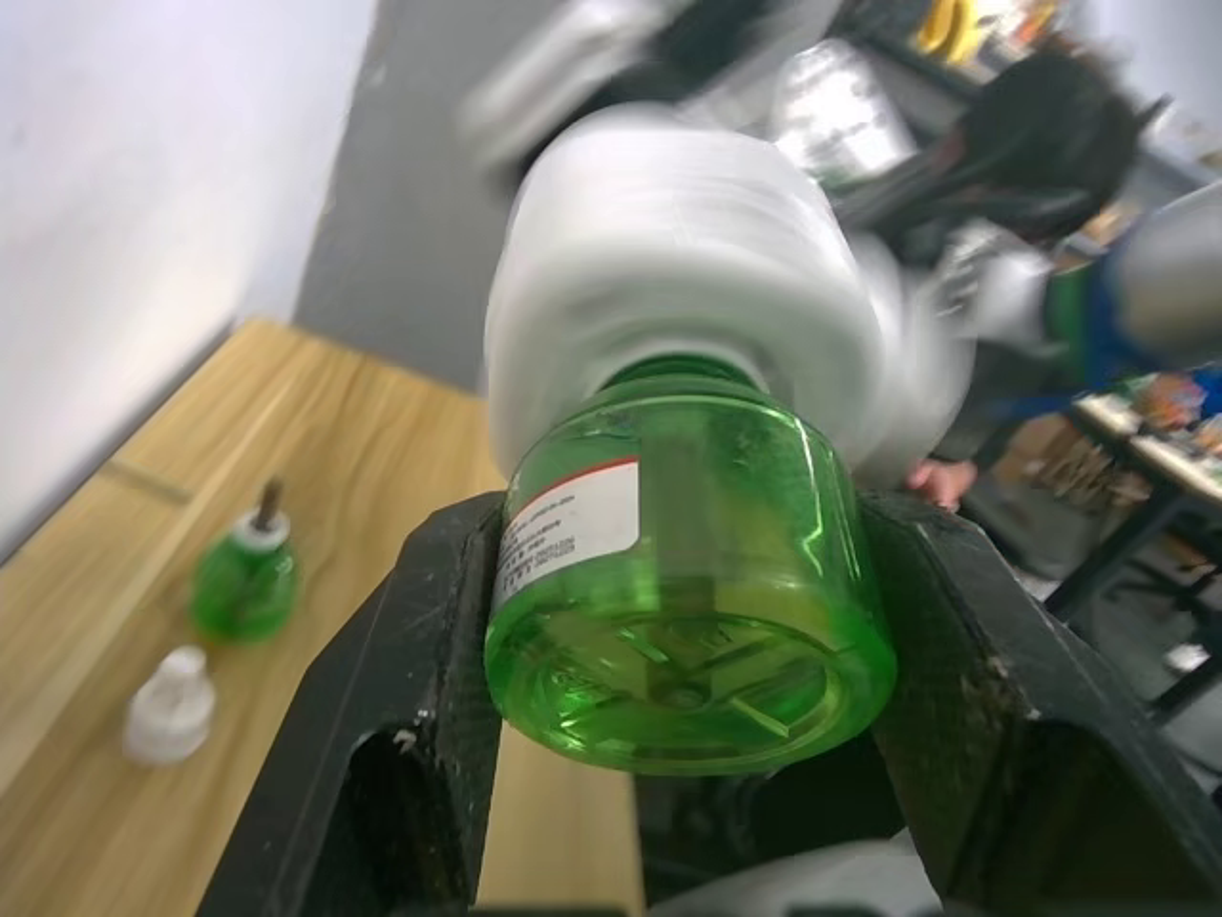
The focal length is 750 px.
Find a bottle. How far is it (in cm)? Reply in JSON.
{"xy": [688, 575], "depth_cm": 6.4}
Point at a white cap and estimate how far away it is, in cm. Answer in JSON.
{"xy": [168, 705], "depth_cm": 26.1}
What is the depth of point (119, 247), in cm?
31.7
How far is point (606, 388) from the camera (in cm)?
8.7
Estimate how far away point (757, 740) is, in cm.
8.2
